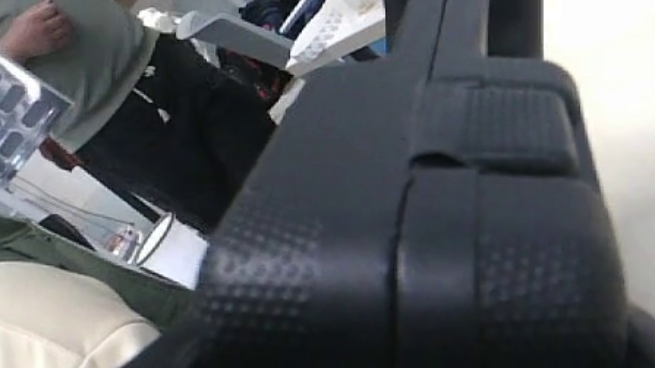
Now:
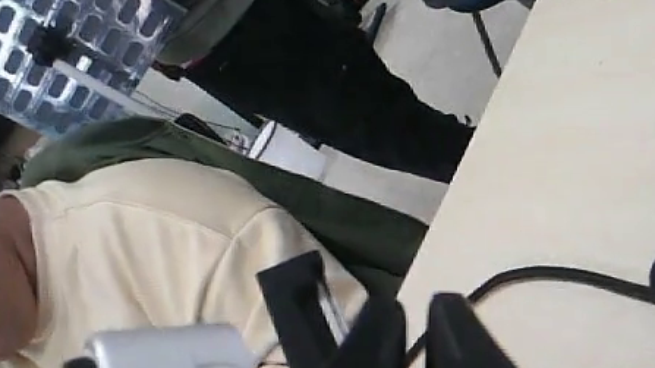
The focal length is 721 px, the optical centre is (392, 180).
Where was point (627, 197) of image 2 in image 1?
hidden
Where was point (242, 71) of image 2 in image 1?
[132, 166]
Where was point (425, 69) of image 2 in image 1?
hidden
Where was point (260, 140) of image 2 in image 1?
[153, 236]
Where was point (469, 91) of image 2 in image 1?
hidden
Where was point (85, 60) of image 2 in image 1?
out of view
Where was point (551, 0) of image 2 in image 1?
hidden
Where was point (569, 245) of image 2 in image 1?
hidden
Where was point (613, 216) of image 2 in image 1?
hidden
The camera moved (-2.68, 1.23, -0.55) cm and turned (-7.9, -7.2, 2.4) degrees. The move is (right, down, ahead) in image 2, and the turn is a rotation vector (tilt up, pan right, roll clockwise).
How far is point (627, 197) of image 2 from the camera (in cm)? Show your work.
Same point in image 1: hidden, so can't triangulate
Depth ~ 41.8 cm
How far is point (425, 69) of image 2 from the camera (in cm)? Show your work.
Same point in image 1: hidden, so can't triangulate
Depth ~ 266.5 cm
